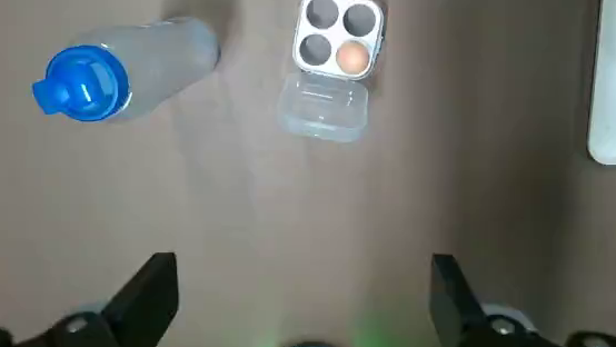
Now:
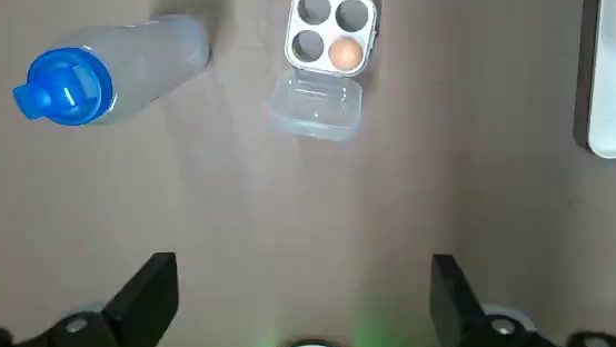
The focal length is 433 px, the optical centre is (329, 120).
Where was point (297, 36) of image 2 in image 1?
[305, 39]
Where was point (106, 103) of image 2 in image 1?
[121, 100]
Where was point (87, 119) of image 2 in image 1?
[102, 115]
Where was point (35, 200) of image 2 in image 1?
[40, 198]
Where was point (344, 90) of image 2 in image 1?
[350, 93]
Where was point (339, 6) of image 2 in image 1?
[347, 11]
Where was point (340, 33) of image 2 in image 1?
[348, 38]
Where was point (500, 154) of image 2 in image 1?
[502, 159]
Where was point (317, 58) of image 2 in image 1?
[324, 61]
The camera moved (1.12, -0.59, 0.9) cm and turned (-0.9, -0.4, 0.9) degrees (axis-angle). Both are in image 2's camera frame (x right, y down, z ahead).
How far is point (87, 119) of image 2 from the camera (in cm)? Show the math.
Same point in image 1: (102, 115)
Lens distortion: small
With the camera's turn undone = (102, 115) rotated by (0.9, 0.4, -0.9) degrees = (106, 112)
Shift in x = 106 - 87 = 19 px
Pixels from centre = 106 - 329 = -223 px
Depth = (focal length * move right - pixels from centre * move ahead) / shift = (433 * 1.12 - (-223) * 0.9) / 19 = (484.96 - (-200.7)) / 19 = 685.66 / 19 = 36.1 cm
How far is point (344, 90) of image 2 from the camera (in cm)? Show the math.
Same point in image 1: (350, 93)
Lens distortion: small
With the camera's turn undone = (350, 93) rotated by (0.9, 0.4, -0.9) degrees = (353, 86)
Shift in x = 353 - 344 = 9 px, too small to triangulate
Estimated depth ≈ 54.9 cm
